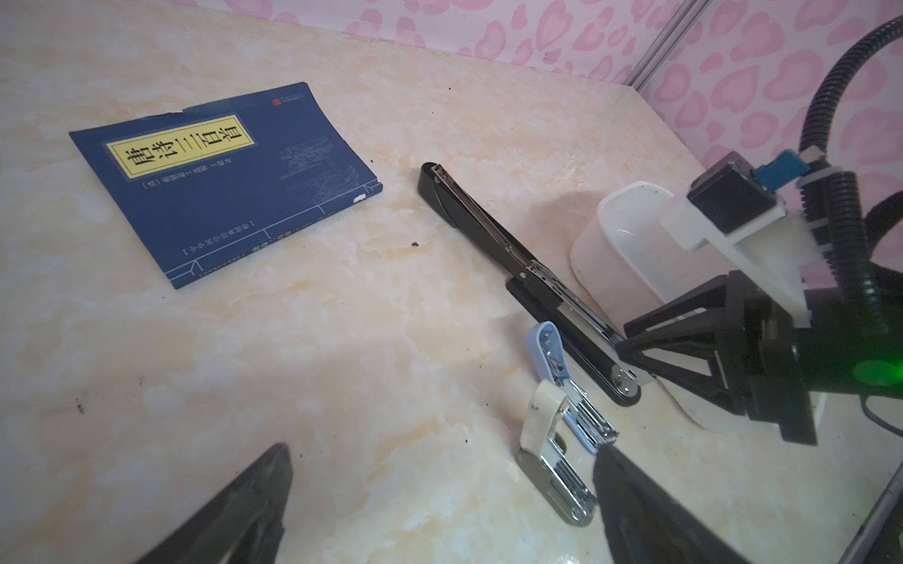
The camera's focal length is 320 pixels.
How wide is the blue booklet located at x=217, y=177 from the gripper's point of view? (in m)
0.181 m or so.
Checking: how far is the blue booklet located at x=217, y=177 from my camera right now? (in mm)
The camera is 252 mm from the blue booklet located at x=217, y=177.
